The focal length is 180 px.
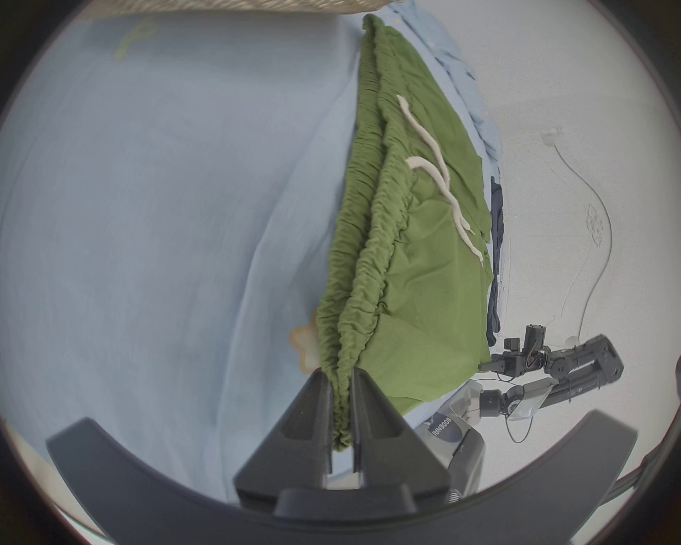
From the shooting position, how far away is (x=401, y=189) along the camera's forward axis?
10.0 cm

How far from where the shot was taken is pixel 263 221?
0.08m

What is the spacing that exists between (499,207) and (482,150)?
0.23 meters

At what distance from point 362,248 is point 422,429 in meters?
0.29

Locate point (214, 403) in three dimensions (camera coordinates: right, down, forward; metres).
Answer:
(-0.059, 0.061, 0.064)

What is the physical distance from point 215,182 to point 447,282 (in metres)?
0.17

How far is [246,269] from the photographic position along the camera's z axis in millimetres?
74

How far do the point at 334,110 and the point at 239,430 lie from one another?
0.20 m

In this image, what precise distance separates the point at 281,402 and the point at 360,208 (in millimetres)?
116

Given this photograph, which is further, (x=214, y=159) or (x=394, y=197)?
(x=394, y=197)

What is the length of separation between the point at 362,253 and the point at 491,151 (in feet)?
3.26

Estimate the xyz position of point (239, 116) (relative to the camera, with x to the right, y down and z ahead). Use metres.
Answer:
(-0.048, -0.075, 0.064)

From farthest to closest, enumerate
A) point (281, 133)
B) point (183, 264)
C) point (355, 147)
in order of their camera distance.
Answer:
point (355, 147) → point (281, 133) → point (183, 264)

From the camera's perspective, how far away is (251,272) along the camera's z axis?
0.08 metres

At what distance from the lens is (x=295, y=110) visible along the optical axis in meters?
0.08

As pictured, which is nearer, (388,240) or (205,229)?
(205,229)

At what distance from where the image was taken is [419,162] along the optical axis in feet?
0.36

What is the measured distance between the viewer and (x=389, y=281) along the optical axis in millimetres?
110

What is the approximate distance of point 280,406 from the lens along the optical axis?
0.278 feet

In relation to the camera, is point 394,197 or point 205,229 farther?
point 394,197

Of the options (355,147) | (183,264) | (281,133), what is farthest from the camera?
(355,147)

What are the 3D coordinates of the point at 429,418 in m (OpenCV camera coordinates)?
(0.147, 0.240, 0.234)

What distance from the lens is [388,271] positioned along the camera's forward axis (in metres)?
0.11
